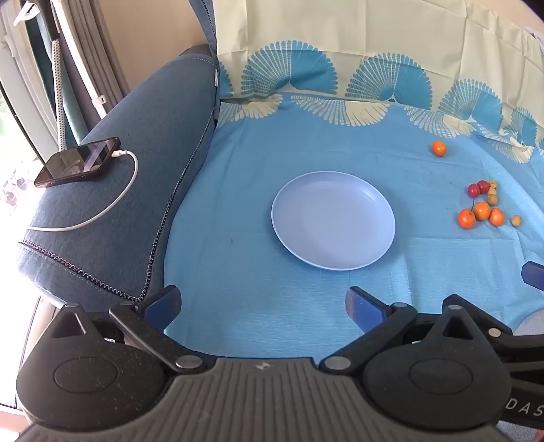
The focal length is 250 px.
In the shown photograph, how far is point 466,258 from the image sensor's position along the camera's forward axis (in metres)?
0.328

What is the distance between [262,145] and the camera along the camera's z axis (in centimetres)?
52.2

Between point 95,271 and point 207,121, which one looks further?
point 207,121

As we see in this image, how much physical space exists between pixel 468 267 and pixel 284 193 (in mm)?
344

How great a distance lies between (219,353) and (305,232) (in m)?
0.215

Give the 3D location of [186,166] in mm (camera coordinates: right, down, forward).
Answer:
(-150, -116, 454)

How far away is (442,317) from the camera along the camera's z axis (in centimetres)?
7.5

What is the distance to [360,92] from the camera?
0.582 m

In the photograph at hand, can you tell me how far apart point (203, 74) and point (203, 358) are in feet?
2.109

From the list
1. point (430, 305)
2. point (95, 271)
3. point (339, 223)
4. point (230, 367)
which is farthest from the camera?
point (339, 223)

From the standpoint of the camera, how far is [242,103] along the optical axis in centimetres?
62.0

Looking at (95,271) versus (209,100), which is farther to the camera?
(209,100)

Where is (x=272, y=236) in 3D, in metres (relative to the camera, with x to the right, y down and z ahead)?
(0.011, 0.013, 0.385)

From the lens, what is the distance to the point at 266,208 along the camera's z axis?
41.9cm

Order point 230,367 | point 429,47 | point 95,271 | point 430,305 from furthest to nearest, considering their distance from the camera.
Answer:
point 429,47, point 430,305, point 95,271, point 230,367

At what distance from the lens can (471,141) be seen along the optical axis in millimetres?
474

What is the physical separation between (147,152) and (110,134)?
0.076 metres

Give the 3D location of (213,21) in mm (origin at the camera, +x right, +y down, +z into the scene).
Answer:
(-143, -562, 508)

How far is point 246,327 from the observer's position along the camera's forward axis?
1.012ft

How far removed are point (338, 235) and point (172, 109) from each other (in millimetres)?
376

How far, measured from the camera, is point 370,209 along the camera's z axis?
0.395m

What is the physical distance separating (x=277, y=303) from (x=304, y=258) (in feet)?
0.243
